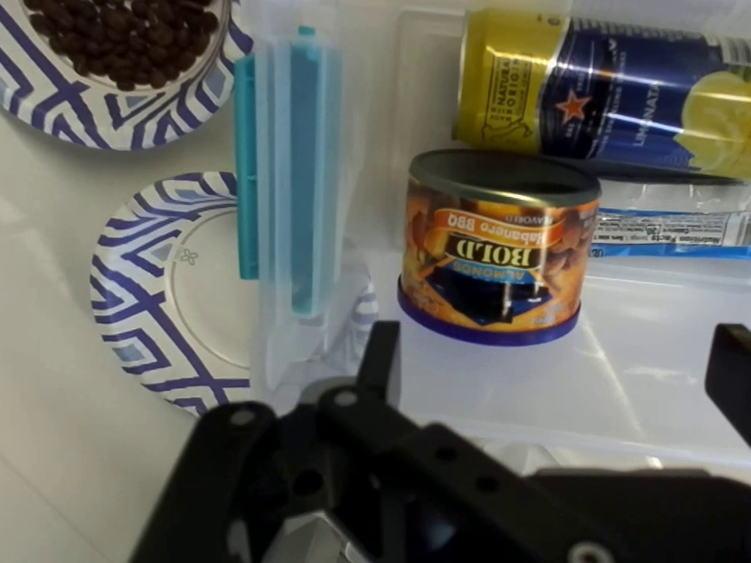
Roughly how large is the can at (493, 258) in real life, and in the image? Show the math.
True size ~ 8.1 cm
Edge pixels: (482, 343), (508, 153)
Apparent size = sqrt((508 - 482)**2 + (343 - 153)**2) = 192 px
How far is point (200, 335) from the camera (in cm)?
31.7
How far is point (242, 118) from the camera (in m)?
0.18
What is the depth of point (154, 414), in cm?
36.5
